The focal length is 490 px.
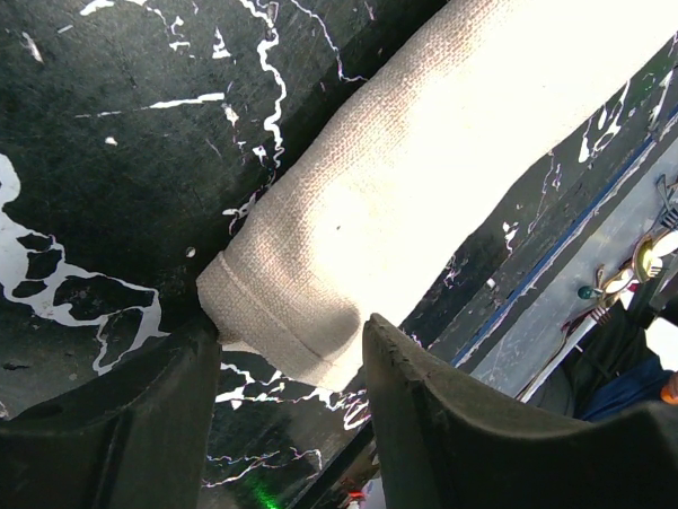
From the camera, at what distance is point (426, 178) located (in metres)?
0.130

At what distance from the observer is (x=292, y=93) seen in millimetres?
120

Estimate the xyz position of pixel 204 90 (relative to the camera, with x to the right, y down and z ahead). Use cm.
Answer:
(-2.9, -3.5, 10.3)

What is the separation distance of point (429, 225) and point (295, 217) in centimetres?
4.7

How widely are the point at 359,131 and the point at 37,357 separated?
9.4cm

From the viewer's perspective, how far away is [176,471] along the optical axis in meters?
0.093

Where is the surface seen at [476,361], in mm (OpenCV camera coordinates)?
(110, 87, 403)

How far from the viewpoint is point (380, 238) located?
0.132 metres

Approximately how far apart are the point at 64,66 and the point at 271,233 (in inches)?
2.13

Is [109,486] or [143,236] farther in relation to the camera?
[143,236]

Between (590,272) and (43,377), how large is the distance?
0.525 metres

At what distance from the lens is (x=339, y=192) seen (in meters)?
0.117

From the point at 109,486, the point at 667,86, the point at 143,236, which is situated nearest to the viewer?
the point at 109,486

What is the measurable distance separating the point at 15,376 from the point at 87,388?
4.2cm

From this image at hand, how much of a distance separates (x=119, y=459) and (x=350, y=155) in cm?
8.1

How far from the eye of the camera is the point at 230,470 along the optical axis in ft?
0.705

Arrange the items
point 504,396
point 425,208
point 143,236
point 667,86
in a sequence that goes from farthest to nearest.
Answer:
point 667,86 → point 425,208 → point 143,236 → point 504,396

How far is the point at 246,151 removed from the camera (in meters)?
0.120

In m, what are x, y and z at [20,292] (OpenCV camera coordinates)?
(-0.068, 0.008, 0.098)

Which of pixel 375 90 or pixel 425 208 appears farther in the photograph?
pixel 425 208

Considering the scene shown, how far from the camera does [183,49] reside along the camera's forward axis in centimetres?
9.4

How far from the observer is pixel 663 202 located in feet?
1.851
